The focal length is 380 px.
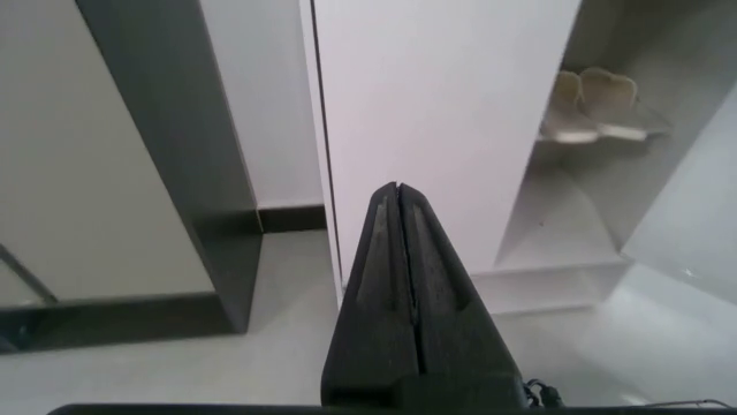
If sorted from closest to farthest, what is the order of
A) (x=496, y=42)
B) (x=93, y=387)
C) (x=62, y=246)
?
(x=496, y=42), (x=62, y=246), (x=93, y=387)

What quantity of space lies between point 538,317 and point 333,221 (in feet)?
1.432

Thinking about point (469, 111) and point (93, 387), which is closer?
point (469, 111)

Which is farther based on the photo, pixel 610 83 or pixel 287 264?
pixel 287 264

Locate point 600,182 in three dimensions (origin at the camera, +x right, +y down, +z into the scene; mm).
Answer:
(400, -52, 642)

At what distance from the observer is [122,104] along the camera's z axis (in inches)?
13.97

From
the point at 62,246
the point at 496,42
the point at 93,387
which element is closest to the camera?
the point at 496,42

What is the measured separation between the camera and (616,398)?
22.77 inches

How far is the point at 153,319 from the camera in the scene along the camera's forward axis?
0.622 metres

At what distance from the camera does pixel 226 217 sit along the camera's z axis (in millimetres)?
597

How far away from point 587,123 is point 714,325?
1.617ft

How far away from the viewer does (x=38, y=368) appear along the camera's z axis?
61.5cm

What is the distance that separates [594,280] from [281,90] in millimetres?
614

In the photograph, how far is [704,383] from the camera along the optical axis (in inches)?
23.47

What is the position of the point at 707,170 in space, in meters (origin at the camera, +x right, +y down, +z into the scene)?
(0.424, -0.053, 0.465)

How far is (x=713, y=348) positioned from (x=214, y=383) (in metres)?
0.833

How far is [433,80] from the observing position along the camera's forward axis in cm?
36.7

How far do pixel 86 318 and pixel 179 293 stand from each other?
0.220 meters

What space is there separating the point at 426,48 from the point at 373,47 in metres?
0.049

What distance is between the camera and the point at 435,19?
329mm

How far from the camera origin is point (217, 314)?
0.613 meters

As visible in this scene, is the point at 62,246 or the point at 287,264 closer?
the point at 62,246

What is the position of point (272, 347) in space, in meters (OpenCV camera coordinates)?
(-0.162, 0.229, 0.639)
